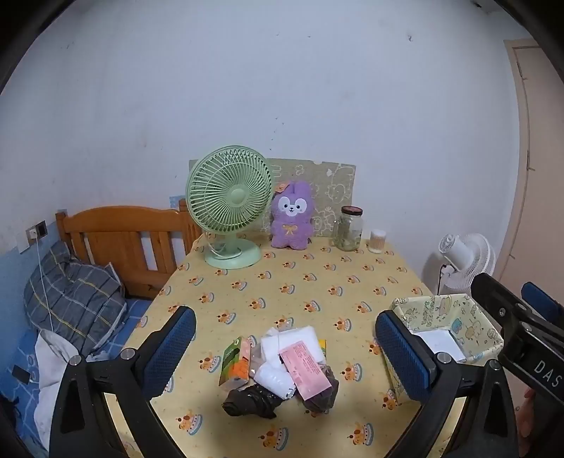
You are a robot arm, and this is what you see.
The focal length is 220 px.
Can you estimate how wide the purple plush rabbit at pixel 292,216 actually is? 13 centimetres.
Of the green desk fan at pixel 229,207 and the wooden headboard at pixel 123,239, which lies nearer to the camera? The green desk fan.
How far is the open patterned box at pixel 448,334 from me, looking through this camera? 33 centimetres.
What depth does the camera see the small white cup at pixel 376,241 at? 69 centimetres.
